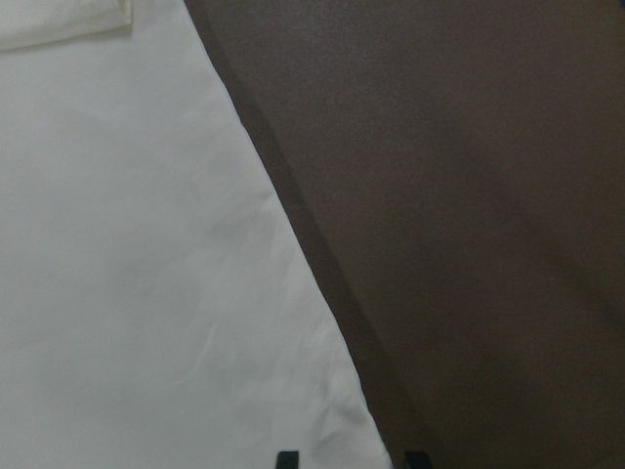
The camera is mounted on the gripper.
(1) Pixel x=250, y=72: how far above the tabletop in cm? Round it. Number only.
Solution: 0
